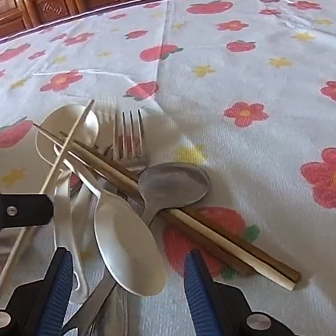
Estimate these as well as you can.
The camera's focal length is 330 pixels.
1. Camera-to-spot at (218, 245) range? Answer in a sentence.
From where the picture was taken, the spot at (218, 245) is about 169 mm away.
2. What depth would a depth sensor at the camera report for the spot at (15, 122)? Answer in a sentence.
The spot at (15, 122) appears at a camera distance of 331 mm.
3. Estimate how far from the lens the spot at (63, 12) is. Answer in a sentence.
From the lens, the spot at (63, 12) is about 1199 mm away.
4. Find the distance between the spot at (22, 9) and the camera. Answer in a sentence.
From the viewpoint of this photo, the spot at (22, 9) is 1195 mm away.
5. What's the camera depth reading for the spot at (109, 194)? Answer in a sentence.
The spot at (109, 194) appears at a camera distance of 180 mm.
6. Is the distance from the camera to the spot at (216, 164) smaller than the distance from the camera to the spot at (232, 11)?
yes
